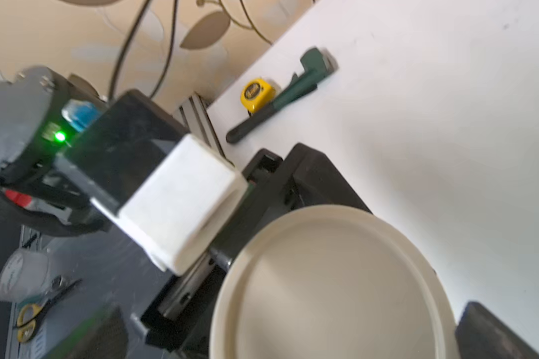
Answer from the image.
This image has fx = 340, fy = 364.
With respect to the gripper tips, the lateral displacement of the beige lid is 0.015 m to the right.
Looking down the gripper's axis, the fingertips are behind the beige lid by 0.005 m.
